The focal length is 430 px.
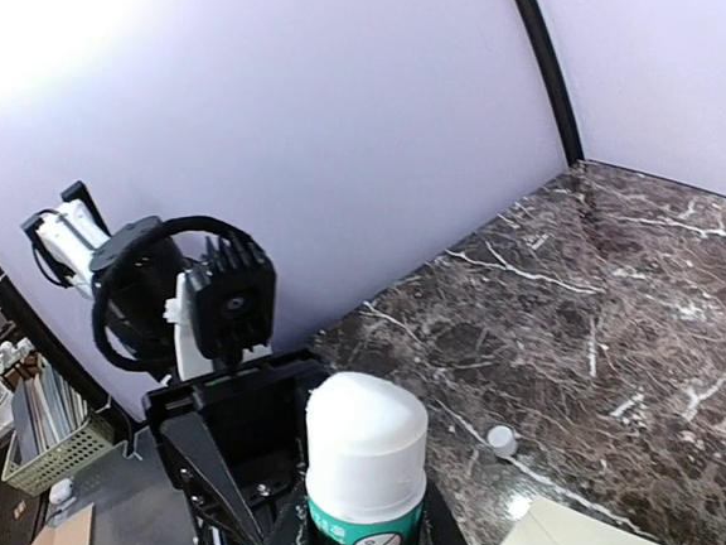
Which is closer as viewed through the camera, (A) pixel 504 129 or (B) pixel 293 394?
(B) pixel 293 394

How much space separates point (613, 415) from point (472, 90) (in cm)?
57.7

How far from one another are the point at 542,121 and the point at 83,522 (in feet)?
3.60

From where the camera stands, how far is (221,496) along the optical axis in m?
0.15

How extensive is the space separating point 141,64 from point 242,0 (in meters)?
0.17

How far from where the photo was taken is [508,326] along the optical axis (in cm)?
51.0

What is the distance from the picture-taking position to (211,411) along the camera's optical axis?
0.19 metres

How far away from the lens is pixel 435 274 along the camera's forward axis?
2.217 ft

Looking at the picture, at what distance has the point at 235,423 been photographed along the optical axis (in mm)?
204

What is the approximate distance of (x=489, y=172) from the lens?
76.4 centimetres

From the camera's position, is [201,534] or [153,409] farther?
[201,534]

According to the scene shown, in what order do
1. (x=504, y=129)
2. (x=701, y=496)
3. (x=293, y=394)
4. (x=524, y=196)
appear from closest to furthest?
(x=293, y=394)
(x=701, y=496)
(x=504, y=129)
(x=524, y=196)

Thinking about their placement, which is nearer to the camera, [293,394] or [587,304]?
[293,394]

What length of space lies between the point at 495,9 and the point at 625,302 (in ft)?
1.84

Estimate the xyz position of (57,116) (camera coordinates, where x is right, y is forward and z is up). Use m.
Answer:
(-0.433, 0.481, 0.223)

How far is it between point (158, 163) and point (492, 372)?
0.53 meters

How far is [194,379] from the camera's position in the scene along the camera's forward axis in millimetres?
212

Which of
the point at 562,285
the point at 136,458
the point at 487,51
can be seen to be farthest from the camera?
the point at 487,51

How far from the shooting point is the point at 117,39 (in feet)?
1.57

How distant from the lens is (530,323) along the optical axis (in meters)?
0.50

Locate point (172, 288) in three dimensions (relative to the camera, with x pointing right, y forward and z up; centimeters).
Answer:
(-11.4, 24.2, -0.9)

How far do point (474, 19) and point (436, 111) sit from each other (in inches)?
7.53

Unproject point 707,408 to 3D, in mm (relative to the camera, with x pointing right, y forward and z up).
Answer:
(317, 295, -123)
